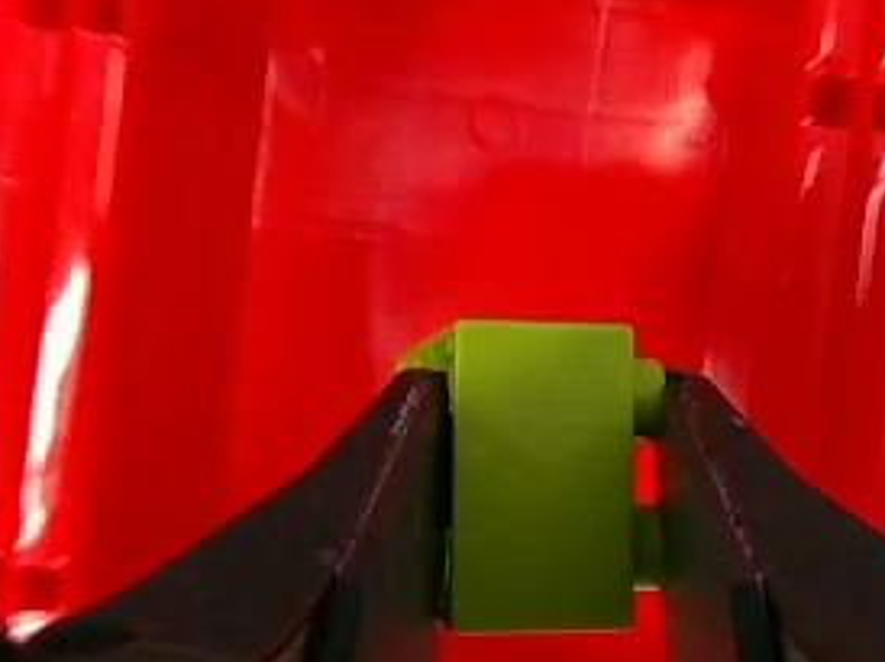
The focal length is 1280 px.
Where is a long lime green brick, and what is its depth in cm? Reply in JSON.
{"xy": [550, 398], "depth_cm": 13.2}
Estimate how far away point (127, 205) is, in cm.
19.5
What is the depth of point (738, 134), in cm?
26.2
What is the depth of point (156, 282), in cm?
21.1
